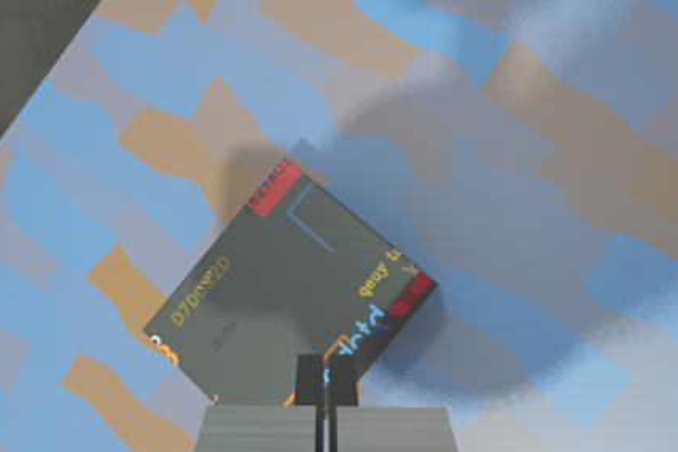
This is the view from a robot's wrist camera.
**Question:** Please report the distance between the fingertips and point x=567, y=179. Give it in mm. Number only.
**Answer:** 192

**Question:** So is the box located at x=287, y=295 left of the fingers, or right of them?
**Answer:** left

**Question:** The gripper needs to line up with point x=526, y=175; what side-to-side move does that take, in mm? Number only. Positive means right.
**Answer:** 74

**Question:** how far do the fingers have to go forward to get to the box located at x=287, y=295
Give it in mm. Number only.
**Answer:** 128

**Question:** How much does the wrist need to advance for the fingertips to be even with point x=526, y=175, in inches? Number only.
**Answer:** 6.9

